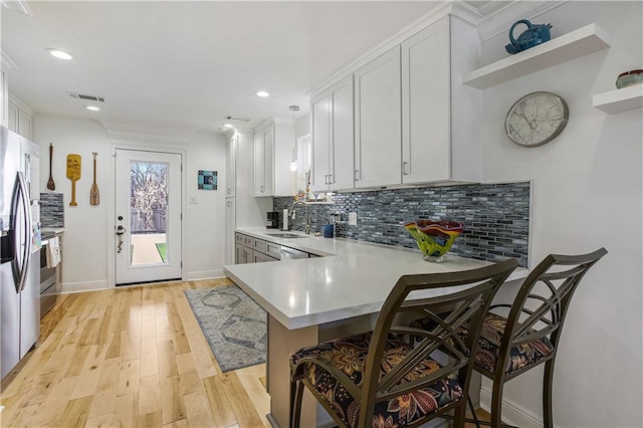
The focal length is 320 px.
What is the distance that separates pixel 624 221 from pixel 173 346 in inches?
123

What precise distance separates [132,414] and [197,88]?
275 cm

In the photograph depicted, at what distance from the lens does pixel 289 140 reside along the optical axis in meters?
4.28

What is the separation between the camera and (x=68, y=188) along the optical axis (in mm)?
4281

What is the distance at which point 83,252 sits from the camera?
439cm

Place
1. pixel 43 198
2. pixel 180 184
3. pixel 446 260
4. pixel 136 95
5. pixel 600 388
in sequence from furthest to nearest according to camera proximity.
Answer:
pixel 180 184, pixel 43 198, pixel 136 95, pixel 446 260, pixel 600 388

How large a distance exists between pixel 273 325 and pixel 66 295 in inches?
160

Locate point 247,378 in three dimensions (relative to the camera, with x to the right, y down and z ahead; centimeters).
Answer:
(-52, 116, 223)

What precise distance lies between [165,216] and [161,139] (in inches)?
46.6

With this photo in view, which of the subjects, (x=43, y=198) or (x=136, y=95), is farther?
(x=43, y=198)

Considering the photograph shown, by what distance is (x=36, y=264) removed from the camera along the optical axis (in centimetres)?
258

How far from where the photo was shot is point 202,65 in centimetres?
261

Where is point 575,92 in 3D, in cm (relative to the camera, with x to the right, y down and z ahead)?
(125, -60, 156)

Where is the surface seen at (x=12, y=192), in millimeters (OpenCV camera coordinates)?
(-2095, -146, 2143)

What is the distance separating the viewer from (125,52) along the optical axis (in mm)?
2383

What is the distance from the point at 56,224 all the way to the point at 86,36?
10.1ft

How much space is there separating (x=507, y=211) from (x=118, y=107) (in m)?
4.18

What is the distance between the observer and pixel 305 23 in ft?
6.55

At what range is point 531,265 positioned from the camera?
5.69ft

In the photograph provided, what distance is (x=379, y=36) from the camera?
7.02 feet

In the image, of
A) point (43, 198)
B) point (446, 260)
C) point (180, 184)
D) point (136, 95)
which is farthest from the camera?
point (180, 184)

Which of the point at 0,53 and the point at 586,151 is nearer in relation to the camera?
the point at 586,151

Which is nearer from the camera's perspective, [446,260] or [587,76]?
[587,76]
